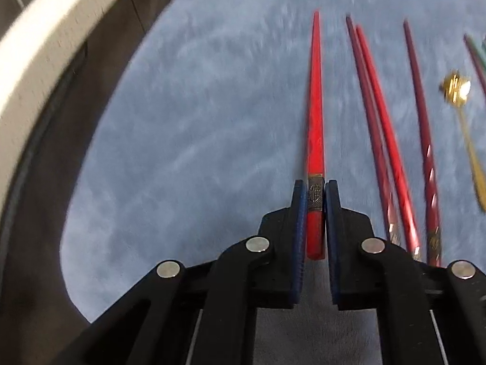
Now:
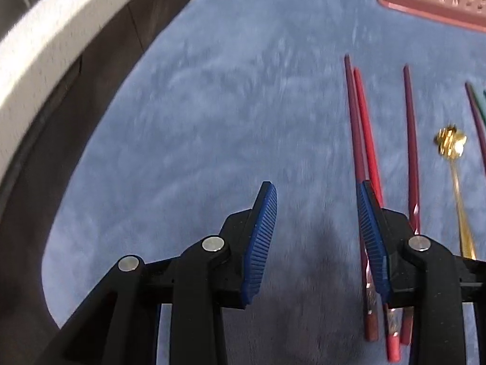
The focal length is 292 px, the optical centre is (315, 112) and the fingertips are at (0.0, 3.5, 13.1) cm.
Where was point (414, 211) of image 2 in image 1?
[427, 154]
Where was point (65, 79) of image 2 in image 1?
[72, 63]
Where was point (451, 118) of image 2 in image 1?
[454, 67]
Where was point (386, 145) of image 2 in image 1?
[394, 93]
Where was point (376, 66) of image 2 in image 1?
[377, 24]
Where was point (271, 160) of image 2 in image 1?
[285, 115]
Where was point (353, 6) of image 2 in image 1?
out of view
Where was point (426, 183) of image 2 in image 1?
[436, 127]
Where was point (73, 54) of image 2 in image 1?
[78, 38]
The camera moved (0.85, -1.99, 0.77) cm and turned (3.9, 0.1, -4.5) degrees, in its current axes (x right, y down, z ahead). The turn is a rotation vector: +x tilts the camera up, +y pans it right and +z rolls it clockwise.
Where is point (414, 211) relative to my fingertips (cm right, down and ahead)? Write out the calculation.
Match in image 1: (427, 154)
Lens distortion: too large to triangulate
Estimated depth ≈ 18.9 cm
Right of the camera ≈ 6.9 cm
Down from the camera ≈ 7.0 cm
Offset = (right, down, depth) − fingertips = (6.9, 7.0, 18.9) − (0.0, 3.5, 13.1) = (6.9, 3.5, 5.8) cm
Would the fingertips close on that exact spot? no
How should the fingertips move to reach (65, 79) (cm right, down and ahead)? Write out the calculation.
Match in image 1: (72, 63)
Lens distortion: too large to triangulate
Estimated depth ≈ 20.4 cm
Right of the camera ≈ -24.2 cm
Down from the camera ≈ -3.2 cm
Offset = (right, down, depth) − fingertips = (-24.2, -3.2, 20.4) − (0.0, 3.5, 13.1) = (-24.2, -6.7, 7.3) cm
Would the fingertips close on that exact spot? no
